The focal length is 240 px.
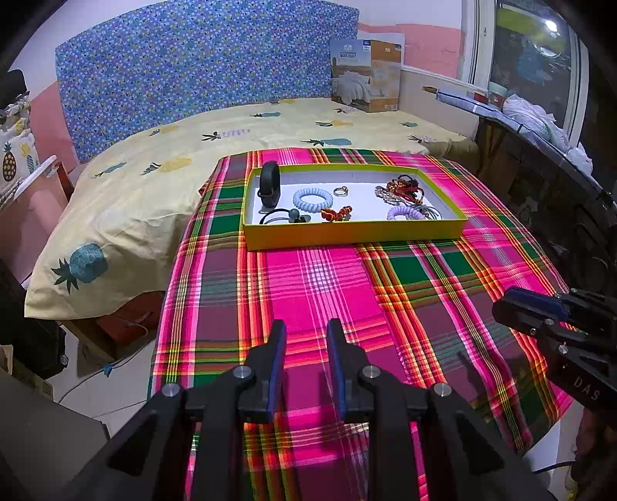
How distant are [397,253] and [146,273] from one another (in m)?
0.526

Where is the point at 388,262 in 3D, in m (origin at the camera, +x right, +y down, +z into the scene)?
(0.090, -0.002, 0.244)

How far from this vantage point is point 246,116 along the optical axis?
3.424 ft

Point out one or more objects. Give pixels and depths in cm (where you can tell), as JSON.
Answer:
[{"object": "pale blue coil", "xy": [312, 199], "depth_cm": 31.9}, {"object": "black band", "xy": [269, 185]}, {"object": "black tie", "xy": [284, 217]}, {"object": "plaid cloth", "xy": [320, 278], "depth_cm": 22.7}, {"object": "lilac coil", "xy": [407, 213], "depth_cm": 29.9}, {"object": "ring", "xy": [340, 190]}]

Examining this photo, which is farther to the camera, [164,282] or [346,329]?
[164,282]

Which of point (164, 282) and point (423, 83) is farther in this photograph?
point (423, 83)

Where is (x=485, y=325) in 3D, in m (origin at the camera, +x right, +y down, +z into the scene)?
(0.186, 0.062, 0.187)

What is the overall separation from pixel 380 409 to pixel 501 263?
31.9 centimetres

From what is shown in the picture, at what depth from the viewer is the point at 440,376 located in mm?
156

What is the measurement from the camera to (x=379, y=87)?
44.47 inches

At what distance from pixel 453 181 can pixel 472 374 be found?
407 millimetres

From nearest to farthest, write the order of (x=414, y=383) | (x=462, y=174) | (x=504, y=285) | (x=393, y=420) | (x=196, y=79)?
(x=393, y=420) → (x=414, y=383) → (x=504, y=285) → (x=462, y=174) → (x=196, y=79)

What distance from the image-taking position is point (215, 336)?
0.180m

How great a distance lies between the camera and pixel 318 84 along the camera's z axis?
1311 mm

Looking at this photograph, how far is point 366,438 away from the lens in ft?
0.417

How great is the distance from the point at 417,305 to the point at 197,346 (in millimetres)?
201

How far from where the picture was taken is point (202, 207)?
0.308 m

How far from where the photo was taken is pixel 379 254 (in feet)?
0.823
